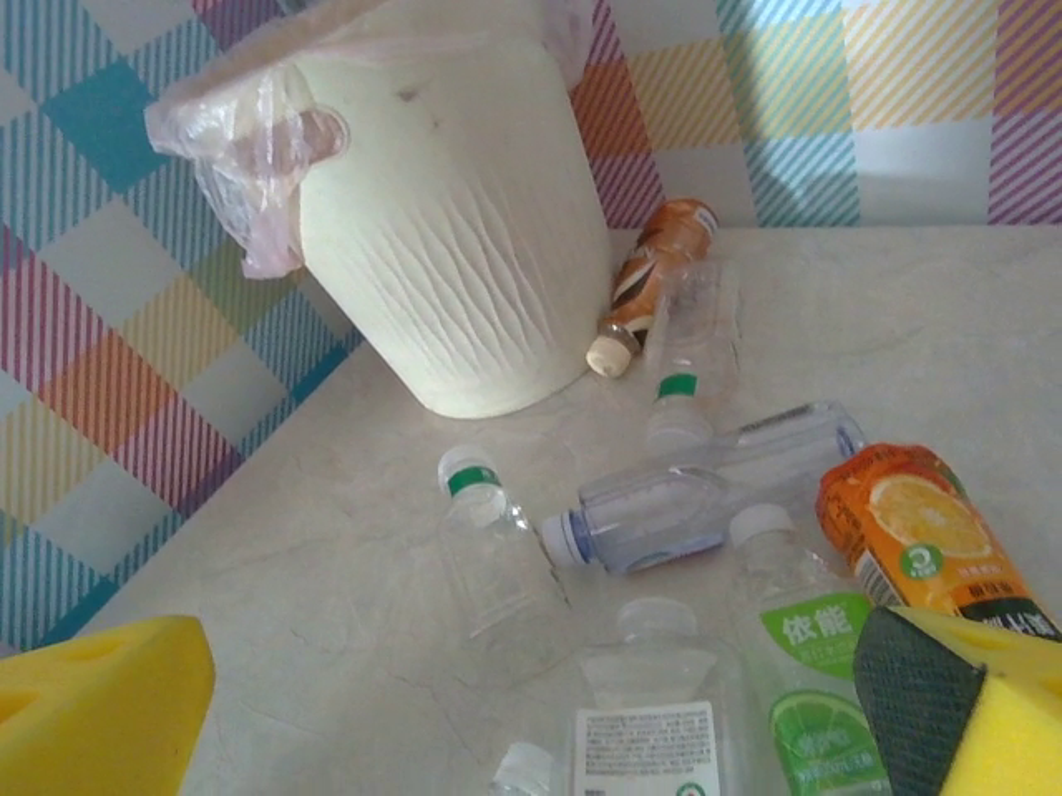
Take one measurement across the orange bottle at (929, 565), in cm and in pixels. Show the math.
True size: about 5.6 cm
Endpoints: (876, 601), (988, 526)
Size in the image = sqrt((988 - 876)^2 + (601 - 526)^2) = 135 px
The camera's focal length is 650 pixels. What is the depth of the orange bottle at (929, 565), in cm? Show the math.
Distance = focal length * true size / size in the image = 650 * 5.6 / 135 = 27.0 cm
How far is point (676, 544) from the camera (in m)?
0.36
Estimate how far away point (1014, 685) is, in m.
0.07
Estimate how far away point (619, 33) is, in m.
0.54
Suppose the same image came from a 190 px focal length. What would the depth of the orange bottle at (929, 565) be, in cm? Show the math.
Distance = focal length * true size / size in the image = 190 * 5.6 / 135 = 7.9 cm
